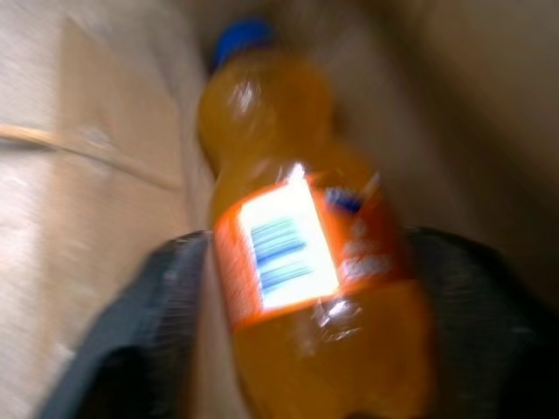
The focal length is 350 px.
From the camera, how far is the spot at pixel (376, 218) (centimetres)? Roughly 9.0 centimeters.
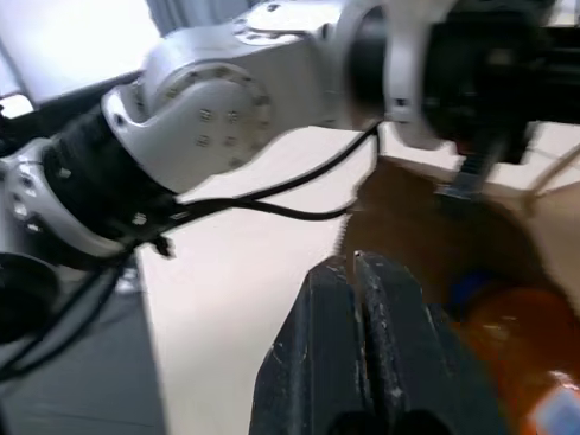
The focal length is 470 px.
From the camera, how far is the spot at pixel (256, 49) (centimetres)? Roughly 18.7 centimeters.
